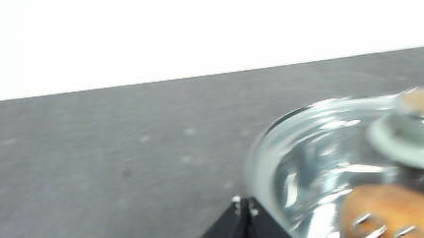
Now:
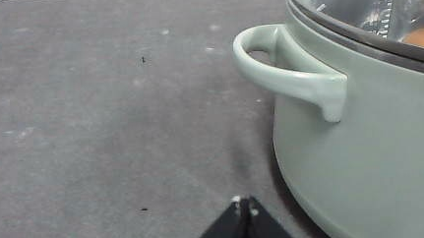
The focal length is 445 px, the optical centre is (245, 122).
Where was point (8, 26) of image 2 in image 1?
out of view
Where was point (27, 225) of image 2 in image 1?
out of view
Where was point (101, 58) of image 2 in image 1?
[87, 174]
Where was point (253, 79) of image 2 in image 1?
out of view
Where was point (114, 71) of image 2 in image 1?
[100, 189]
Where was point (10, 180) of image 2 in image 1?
out of view
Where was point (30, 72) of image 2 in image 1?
[21, 194]
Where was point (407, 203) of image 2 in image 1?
out of view
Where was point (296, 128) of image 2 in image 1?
out of view
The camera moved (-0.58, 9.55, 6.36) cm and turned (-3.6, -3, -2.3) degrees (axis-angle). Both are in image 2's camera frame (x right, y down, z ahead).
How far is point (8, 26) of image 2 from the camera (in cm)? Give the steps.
In image 1: out of view, so can't triangulate
Depth ≈ 60.3 cm
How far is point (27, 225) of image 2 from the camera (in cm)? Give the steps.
In image 1: out of view, so can't triangulate
Depth ≈ 29.7 cm
